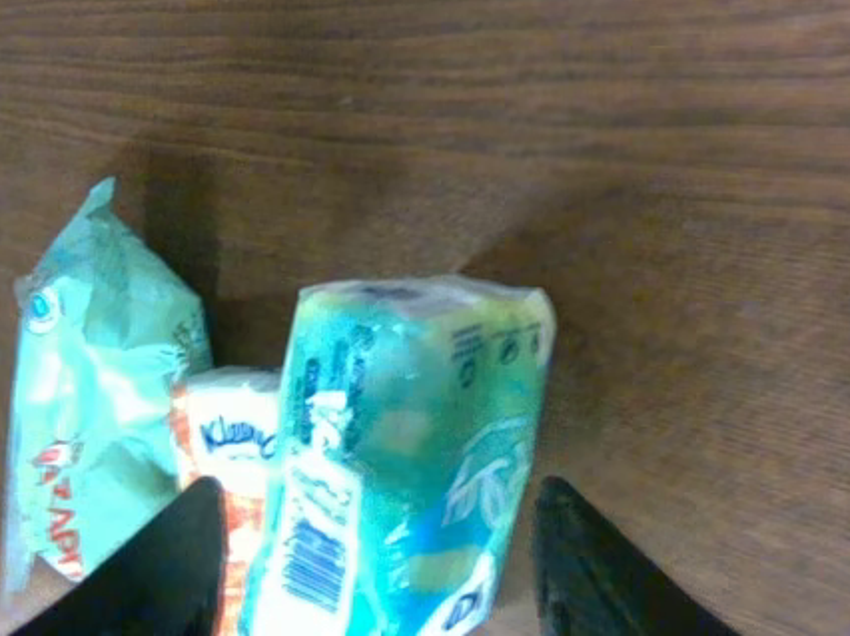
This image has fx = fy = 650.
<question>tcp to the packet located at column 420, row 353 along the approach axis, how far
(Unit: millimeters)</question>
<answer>9 mm</answer>
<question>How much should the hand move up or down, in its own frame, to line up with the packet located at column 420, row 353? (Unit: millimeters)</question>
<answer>21 mm up</answer>
